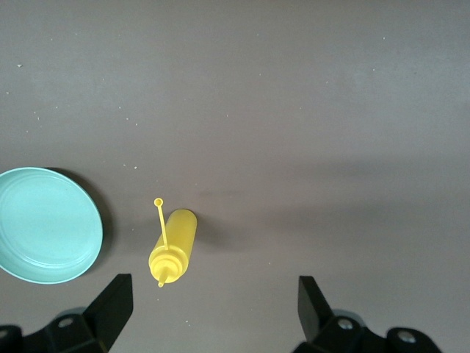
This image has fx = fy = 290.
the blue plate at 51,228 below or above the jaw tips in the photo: Above
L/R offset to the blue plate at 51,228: Left: 12 in
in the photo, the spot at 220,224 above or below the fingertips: Above
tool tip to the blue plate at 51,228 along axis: 12 in
